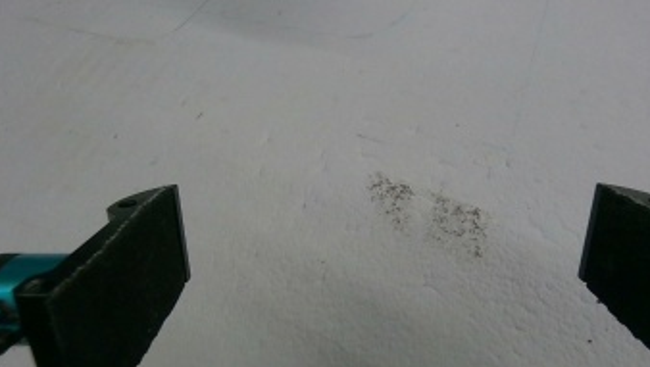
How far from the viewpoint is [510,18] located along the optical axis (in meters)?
0.22

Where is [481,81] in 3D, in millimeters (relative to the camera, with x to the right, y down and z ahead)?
(76, -49, 200)

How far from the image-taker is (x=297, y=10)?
253 mm

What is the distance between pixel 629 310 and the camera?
0.08 meters

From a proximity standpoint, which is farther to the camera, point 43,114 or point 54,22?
point 54,22

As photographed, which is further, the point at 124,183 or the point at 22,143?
the point at 22,143

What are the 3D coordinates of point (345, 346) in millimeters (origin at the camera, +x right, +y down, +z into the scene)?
(7, 56, 142)

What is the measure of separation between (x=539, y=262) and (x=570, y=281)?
1.1cm

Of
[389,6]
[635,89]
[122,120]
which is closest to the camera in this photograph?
[635,89]

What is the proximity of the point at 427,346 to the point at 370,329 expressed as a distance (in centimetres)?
2.0

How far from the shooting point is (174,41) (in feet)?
0.83

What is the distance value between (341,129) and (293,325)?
9.1 cm

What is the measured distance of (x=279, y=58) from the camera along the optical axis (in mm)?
231

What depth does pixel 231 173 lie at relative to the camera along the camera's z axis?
0.19 meters

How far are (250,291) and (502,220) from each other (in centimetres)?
10.0

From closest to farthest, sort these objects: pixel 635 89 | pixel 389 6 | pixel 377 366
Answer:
pixel 377 366 → pixel 635 89 → pixel 389 6

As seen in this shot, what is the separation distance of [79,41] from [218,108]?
125 mm

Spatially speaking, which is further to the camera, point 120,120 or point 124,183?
point 120,120

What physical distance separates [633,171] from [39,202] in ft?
0.85

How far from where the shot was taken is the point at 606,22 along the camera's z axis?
21.1 centimetres

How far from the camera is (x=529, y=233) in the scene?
0.15 meters

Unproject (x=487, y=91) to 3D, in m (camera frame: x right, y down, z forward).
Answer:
(0.078, -0.044, 0.196)

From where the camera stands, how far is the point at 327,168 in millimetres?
185
